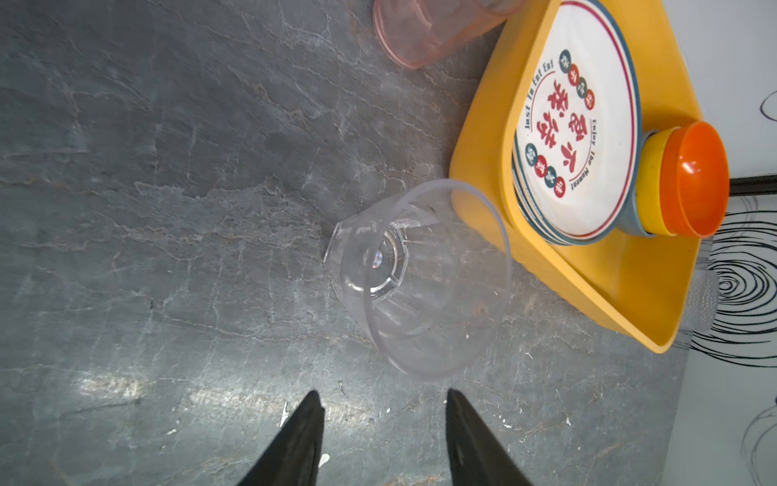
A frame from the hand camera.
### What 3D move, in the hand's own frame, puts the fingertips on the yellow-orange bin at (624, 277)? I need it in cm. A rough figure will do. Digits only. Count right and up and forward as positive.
(33, -11, 24)

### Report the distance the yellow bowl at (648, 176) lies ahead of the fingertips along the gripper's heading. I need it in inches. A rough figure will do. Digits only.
9

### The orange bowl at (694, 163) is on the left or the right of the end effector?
right

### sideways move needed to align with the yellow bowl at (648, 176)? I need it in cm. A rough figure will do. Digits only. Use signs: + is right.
28

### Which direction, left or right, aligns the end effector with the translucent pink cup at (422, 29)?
right

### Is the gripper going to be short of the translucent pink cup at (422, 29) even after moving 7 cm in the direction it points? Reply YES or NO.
YES.

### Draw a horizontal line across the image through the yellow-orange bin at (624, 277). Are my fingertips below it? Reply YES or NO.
YES.

